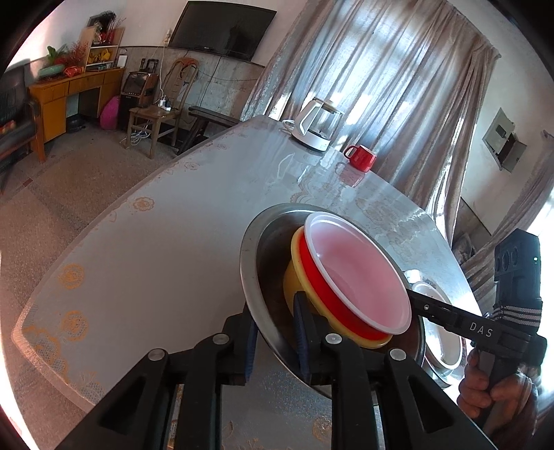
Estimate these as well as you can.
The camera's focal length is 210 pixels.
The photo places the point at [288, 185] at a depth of 0.38 m.
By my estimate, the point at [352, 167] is 0.72 m from the camera.
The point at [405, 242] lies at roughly 0.46 m from the camera.
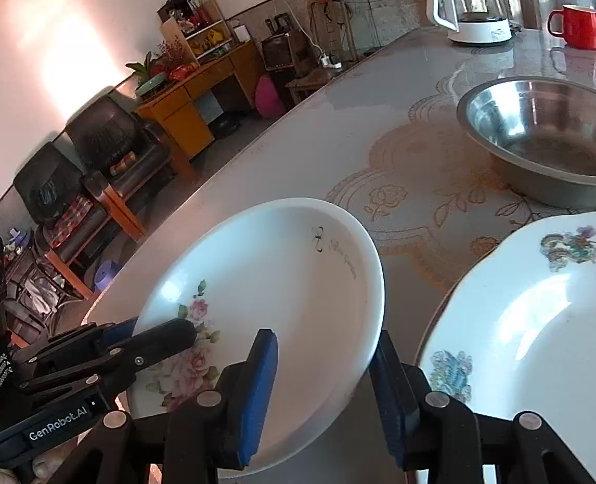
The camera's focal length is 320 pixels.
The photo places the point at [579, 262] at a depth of 0.12 m.
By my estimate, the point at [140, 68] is 2.22 m from the camera.
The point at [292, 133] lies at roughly 0.43 m from the camera.
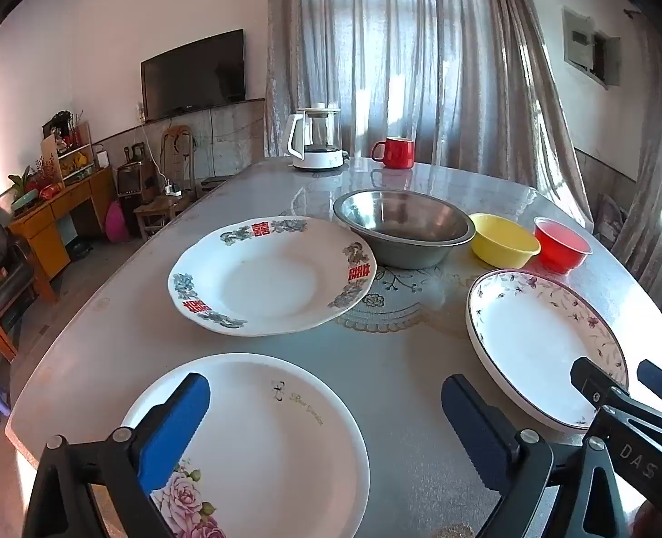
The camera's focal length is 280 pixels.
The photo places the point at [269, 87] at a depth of 1.58 m.
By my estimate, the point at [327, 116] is 0.62 m from the camera.
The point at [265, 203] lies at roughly 0.49 m from the camera.
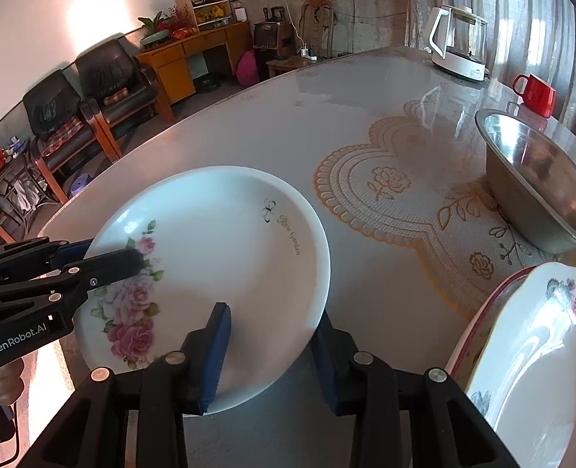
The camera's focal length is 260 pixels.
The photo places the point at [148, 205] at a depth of 0.16 m.
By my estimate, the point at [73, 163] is 1.81 m from the camera.
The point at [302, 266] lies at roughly 0.13 m from the camera.
